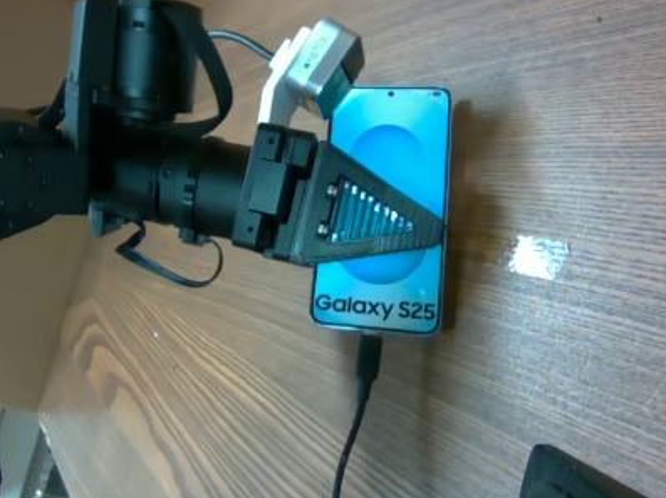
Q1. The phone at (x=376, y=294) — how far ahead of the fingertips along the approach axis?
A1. 0.189m

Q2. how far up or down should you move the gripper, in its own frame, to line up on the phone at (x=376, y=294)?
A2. 0.062m down

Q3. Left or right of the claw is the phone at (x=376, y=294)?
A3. right

